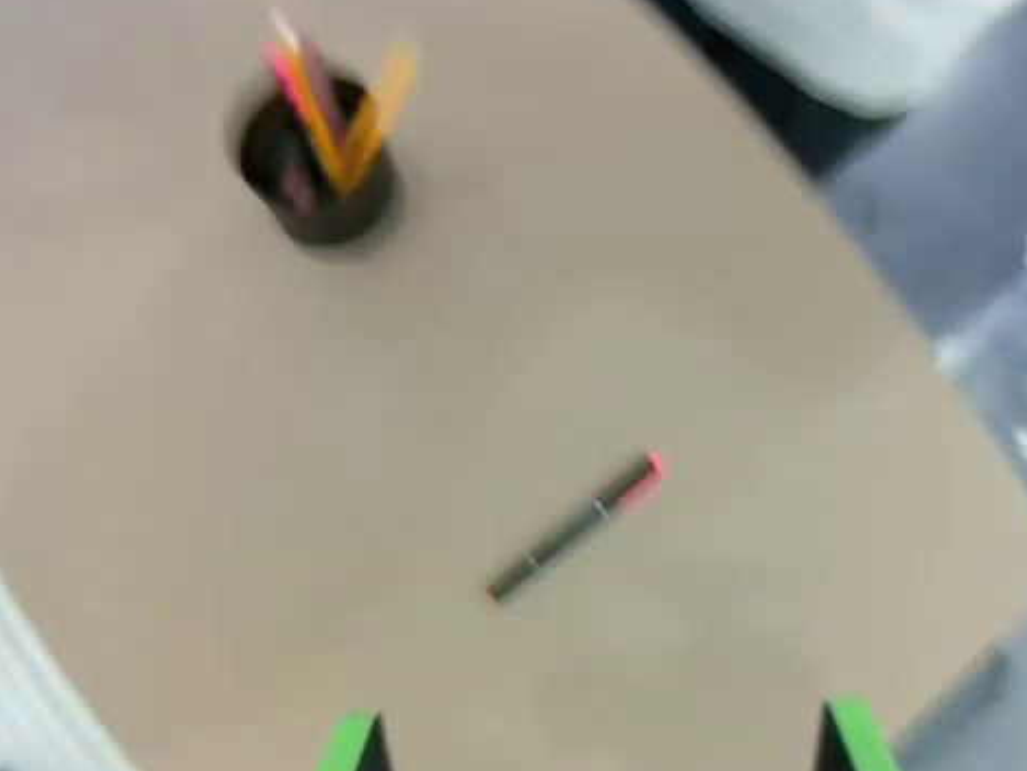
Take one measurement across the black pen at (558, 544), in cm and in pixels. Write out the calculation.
Actual size ≈ 13.4 cm
Edges: (492, 599), (662, 459)
Apparent size = √((662 - 492)² + (599 - 459)²) = 220 px
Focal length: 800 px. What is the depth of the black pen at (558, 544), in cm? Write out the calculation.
Distance = focal length · actual size / apparent size = 800 · 13.4 / 220 = 48.7 cm
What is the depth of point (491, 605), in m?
0.480
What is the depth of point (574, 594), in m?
0.486
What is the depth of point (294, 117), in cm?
39.2
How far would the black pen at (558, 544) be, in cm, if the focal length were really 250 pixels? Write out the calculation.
Distance = focal length · actual size / apparent size = 250 · 13.4 / 220 = 15.2 cm
